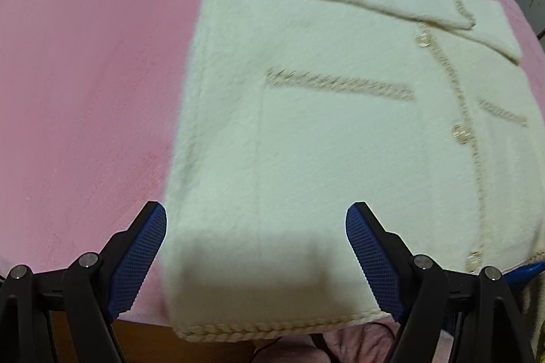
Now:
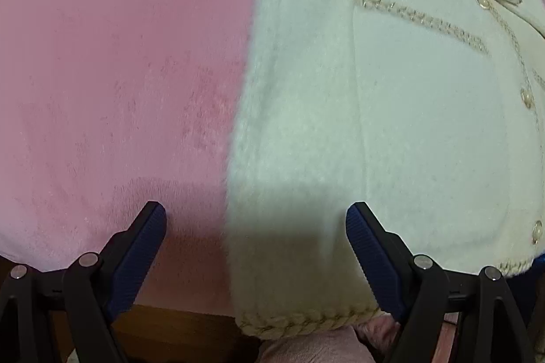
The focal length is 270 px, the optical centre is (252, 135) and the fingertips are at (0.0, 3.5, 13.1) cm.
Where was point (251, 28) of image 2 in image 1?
[176, 121]
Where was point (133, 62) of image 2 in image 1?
[99, 147]
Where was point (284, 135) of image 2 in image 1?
[199, 201]
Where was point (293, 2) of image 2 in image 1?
[210, 94]
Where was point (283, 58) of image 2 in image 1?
[201, 142]
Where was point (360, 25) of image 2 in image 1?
[268, 103]
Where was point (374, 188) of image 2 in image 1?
[266, 239]
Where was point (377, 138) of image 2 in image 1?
[272, 201]
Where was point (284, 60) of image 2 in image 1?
[202, 143]
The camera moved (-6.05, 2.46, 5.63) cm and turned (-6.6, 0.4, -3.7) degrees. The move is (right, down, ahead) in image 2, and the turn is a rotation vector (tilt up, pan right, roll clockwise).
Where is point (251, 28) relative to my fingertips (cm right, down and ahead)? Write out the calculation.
In image 1: (176, 121)
Lens distortion: small
Without the rotation = (176, 121) rotated by (6.6, -0.4, 3.7) degrees = (175, 84)
Parallax in x = 175 − 251 = -76 px
Pixels from centre = 175 − 252 = -77 px
Depth = (focal length × move right − pixels from centre × move ahead) ÷ parallax = (270 × (-6.05) − (-77) × 5.63) ÷ (-76) = (-1633.5 − (-433.51)) ÷ (-76) = -1199.99 ÷ (-76) = 15.8 cm
Right of the camera ≈ -0.1 cm
Down from the camera ≈ -6.6 cm
Offset = (right, down, depth) − fingertips = (-0.1, -6.6, 15.8) − (0.0, 3.5, 13.1) = (-0.1, -10.1, 2.7) cm
Between the fingers? no
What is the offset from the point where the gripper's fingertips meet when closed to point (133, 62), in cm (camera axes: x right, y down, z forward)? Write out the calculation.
In image 1: (99, 147)
Lens distortion: too large to triangulate
Estimated depth ≈ 15.4 cm
Right of the camera ≈ -7.5 cm
Down from the camera ≈ -4.6 cm
Offset = (right, down, depth) − fingertips = (-7.5, -4.6, 15.4) − (0.0, 3.5, 13.1) = (-7.5, -8.1, 2.3) cm
Between the fingers? no
